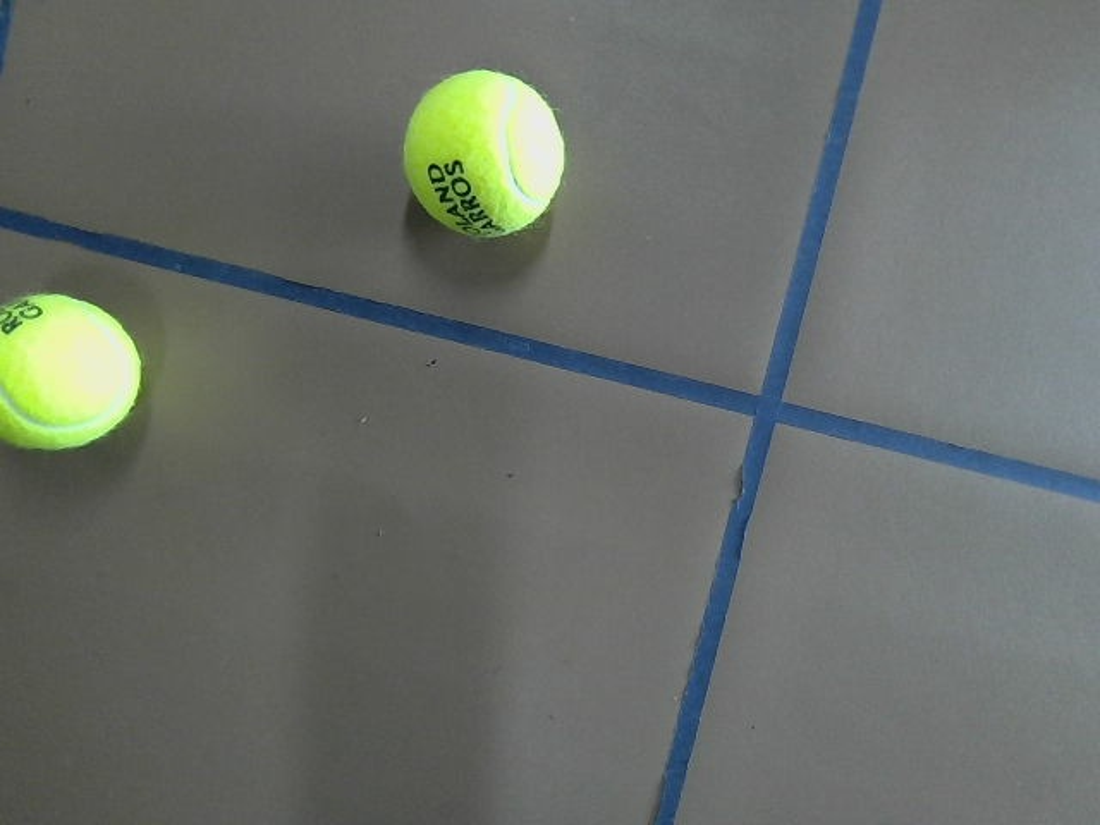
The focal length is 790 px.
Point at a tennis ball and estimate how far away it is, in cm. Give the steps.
Pixel: (483, 138)
Opposite edges: (483, 71), (483, 236)
Size in the image = 236 - 71 = 165 px
True size: about 6.5 cm
Depth = focal length * true size / size in the image = 790 * 6.5 / 165 = 31.1 cm
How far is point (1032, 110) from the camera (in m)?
0.372
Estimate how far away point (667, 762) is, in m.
0.372
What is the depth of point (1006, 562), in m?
0.370
